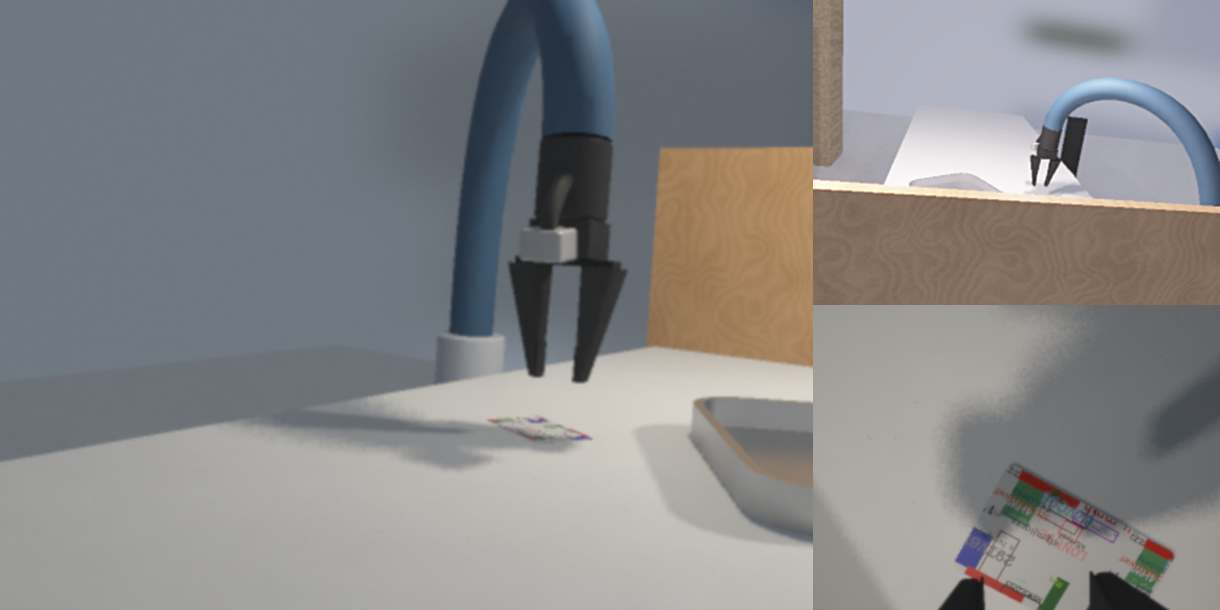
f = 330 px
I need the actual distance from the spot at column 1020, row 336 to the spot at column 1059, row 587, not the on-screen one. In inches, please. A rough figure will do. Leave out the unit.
4
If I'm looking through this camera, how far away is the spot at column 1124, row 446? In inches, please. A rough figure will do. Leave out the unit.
6
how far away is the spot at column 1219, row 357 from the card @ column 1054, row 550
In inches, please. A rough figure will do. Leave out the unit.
4
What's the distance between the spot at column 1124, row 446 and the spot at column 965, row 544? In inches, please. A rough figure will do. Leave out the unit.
3
